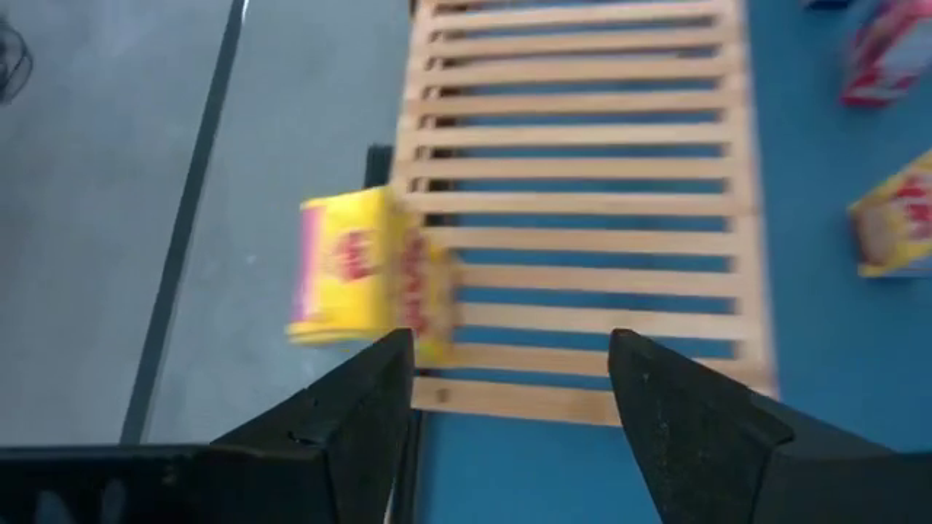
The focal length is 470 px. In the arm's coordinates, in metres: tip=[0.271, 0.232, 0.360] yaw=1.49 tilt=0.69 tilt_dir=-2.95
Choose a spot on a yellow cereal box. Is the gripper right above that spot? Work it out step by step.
Yellow cereal box: pixel (891, 216)
Where the gripper would land: (557, 393)
Gap right in the picture ~ 0.278 m
Gap up in the picture ~ 0.145 m
Picture right, in the arm's axes = (cos(yaw), sin(yaw)) = (cos(1.49), sin(1.49)) = (0.081, 0.997)
Picture up, in the arm's axes = (-sin(yaw), cos(yaw)) = (-0.997, 0.081)
Move = gap right * picture right + gap up * picture up = 0.278 * (0.081, 0.997) + 0.145 * (-0.997, 0.081) = (-0.122, 0.289) m
Target = tip + move = (0.271, 0.232) + (-0.122, 0.289) = (0.149, 0.521) m
Length of the move = sqrt((-0.122)**2 + 0.289**2) = 0.314 m
Lined up (within 0.02 m)? 0.314 >= 0.02, so no
